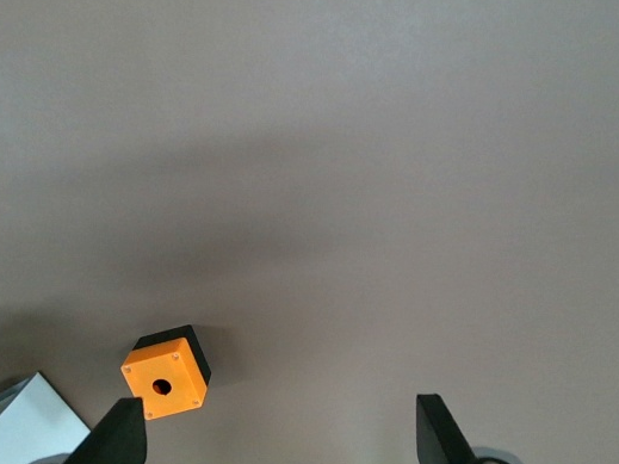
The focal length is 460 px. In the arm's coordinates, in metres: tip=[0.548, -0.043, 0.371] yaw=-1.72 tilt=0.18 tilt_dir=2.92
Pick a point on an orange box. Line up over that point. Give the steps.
Orange box: at (166, 375)
Where the gripper would land: (302, 189)
Offset right in the picture: about -0.156 m
Offset up in the picture: about -0.199 m
Picture right, in the arm's axes = (cos(yaw), sin(yaw)) = (cos(-1.72), sin(-1.72)) = (-0.149, -0.989)
Picture up, in the arm's axes = (-sin(yaw), cos(yaw)) = (0.989, -0.149)
Move = offset right * picture right + offset up * picture up = -0.156 * (-0.149, -0.989) + (-0.199) * (0.989, -0.149) = (-0.174, 0.184) m
New position = tip + move = (0.548, -0.043) + (-0.174, 0.184) = (0.374, 0.141) m
Distance to move = sqrt((-0.174)^2 + 0.184^2) = 0.253 m
Already lined up (within 0.02 m)? 0.253 >= 0.02, so no
